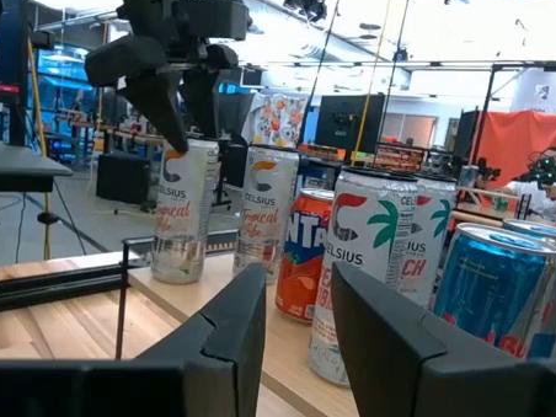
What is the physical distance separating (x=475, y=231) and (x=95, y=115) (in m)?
5.710

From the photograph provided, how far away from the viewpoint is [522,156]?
140.93 inches

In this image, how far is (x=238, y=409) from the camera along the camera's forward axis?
0.198 feet

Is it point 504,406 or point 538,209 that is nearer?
point 504,406

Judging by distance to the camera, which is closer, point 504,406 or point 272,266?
point 504,406

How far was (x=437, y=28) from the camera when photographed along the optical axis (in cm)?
480.7

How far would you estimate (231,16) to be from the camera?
0.353 m

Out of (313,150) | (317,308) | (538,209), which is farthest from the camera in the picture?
(313,150)

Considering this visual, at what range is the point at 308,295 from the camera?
37.0 centimetres

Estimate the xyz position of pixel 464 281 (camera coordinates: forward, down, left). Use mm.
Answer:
(224, 40, -103)

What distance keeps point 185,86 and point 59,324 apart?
39.9 centimetres

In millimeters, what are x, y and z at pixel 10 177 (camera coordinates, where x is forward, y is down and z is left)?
(957, -76, 663)

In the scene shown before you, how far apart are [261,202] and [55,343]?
34.8cm

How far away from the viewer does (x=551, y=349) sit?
288 millimetres

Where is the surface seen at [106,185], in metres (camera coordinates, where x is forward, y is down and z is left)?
(4.658, -0.277, 2.043)

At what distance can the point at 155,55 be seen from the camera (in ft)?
1.056

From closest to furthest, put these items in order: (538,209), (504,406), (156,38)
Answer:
1. (504,406)
2. (156,38)
3. (538,209)

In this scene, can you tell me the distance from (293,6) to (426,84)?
77.21 inches

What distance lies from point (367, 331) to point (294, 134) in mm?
5766

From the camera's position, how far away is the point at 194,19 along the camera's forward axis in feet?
1.185

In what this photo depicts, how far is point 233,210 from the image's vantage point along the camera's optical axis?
5.051m

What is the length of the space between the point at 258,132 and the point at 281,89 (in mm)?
706

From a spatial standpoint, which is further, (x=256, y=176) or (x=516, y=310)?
(x=256, y=176)
